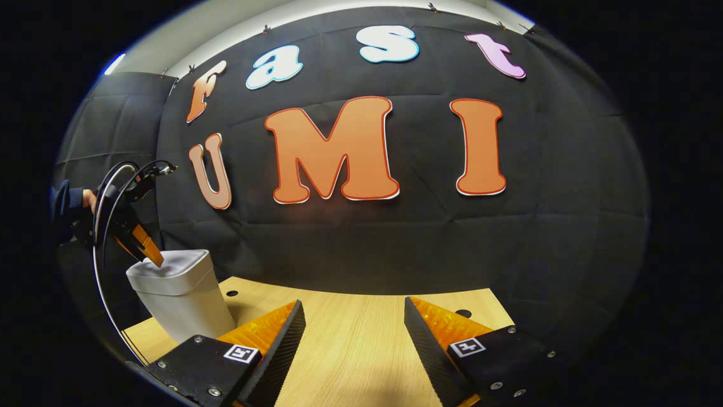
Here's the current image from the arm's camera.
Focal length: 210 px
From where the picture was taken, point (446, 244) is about 533 mm away.
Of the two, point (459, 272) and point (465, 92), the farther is point (459, 272).
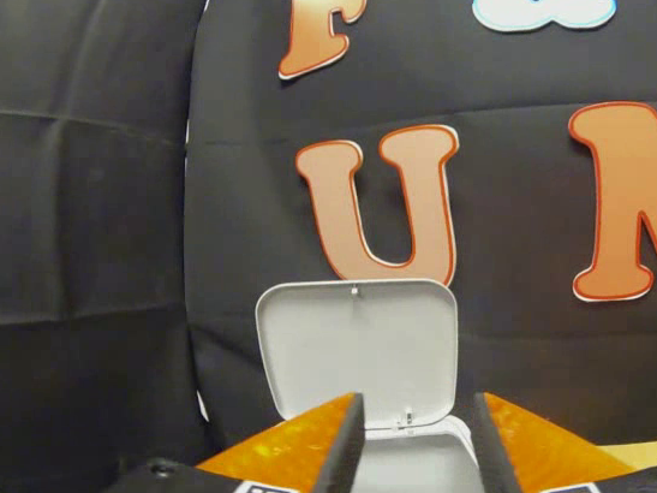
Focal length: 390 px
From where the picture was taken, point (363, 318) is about 403 mm away.
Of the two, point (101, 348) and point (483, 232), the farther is point (101, 348).
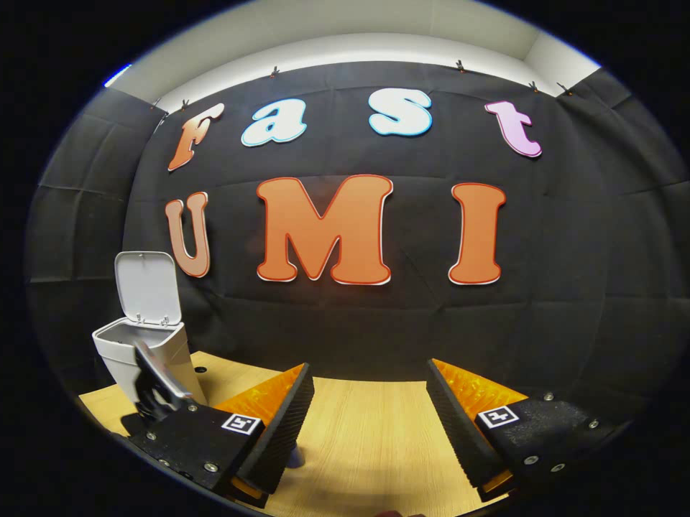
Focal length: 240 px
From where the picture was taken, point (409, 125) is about 534 mm away.
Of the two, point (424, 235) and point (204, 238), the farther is point (204, 238).
